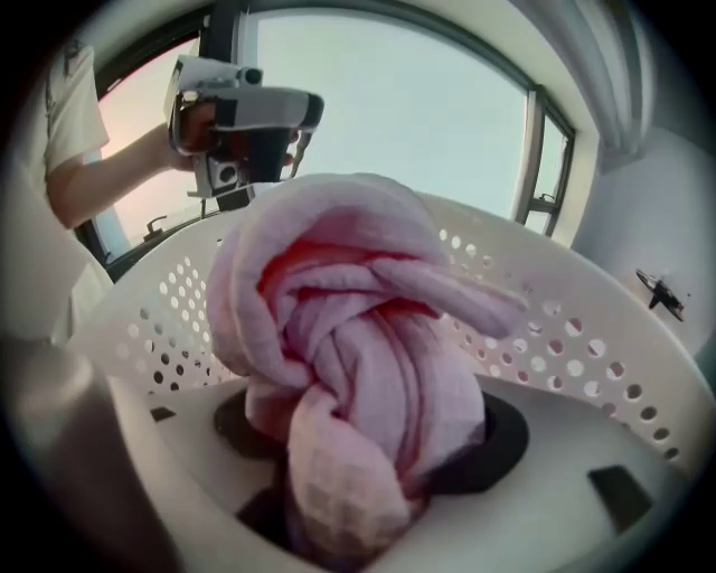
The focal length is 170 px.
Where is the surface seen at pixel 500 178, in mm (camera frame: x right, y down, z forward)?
(842, -643, 752)

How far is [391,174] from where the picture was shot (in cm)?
60.6

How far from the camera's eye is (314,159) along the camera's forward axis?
49.9 cm

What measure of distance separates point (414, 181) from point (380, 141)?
223 millimetres

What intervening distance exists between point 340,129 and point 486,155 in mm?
774

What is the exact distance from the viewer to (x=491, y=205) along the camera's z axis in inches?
33.42

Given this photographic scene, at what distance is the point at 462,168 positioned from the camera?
66.6cm

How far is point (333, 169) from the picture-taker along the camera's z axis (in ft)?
1.765

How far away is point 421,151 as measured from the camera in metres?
0.578

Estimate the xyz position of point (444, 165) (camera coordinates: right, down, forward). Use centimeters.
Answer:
(38.1, -55.0, 63.7)

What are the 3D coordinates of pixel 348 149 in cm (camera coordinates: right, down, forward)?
(-4.8, -48.4, 51.0)

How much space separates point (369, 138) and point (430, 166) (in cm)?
29.8

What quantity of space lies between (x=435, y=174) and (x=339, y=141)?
0.447m

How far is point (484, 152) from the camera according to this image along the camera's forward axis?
0.638 meters

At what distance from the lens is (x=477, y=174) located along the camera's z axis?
2.300 ft

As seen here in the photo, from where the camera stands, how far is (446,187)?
0.706 meters
